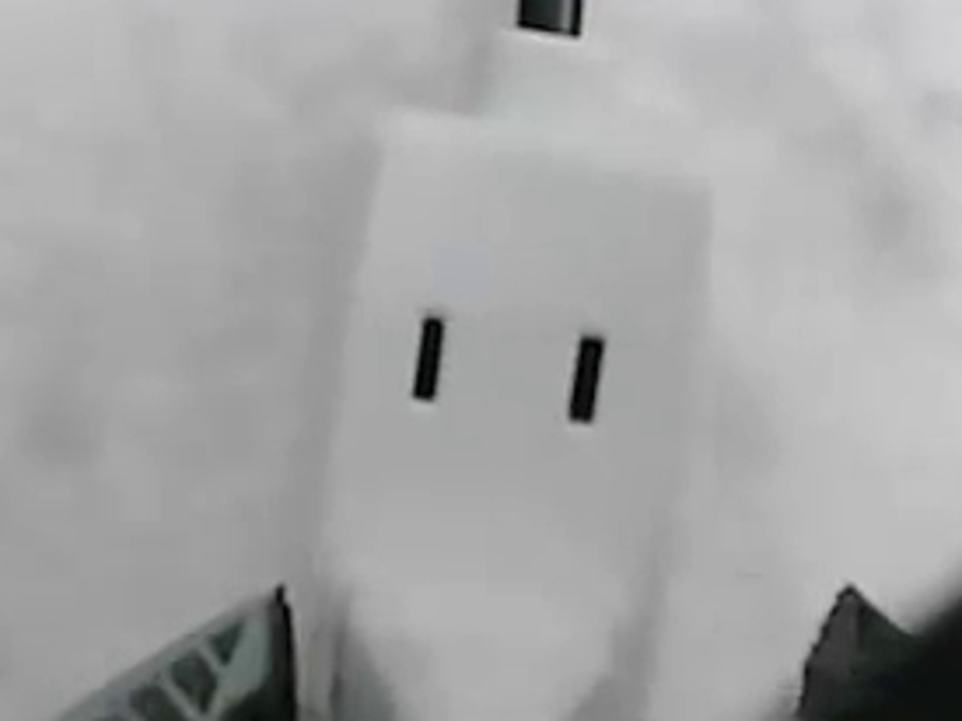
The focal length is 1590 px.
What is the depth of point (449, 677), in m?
0.11
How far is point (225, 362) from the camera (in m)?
0.13
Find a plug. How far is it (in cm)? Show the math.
Location: (529, 316)
Opposite edges: (331, 432), (676, 490)
Size in the image = √((676 - 331)² + (490 - 432)²) = 350 px
True size ≈ 2.5 cm
Depth = focal length × true size / size in the image = 1590 × 2.5 / 350 = 11.4 cm
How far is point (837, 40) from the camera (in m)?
0.12
